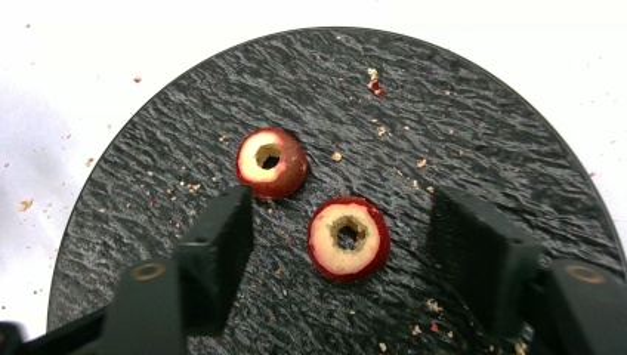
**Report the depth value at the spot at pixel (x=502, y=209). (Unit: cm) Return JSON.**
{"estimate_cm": 11.8}

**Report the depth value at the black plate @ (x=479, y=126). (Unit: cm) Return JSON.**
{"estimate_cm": 12.6}

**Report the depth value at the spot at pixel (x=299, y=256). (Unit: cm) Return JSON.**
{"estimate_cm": 13.3}

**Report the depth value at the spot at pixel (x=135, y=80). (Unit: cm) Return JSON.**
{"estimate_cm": 18.9}

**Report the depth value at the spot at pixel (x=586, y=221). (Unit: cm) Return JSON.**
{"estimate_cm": 10.7}

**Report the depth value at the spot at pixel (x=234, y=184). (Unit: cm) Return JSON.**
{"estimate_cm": 14.6}

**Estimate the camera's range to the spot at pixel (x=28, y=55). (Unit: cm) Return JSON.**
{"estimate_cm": 21.1}

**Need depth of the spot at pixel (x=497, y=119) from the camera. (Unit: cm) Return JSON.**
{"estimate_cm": 12.4}

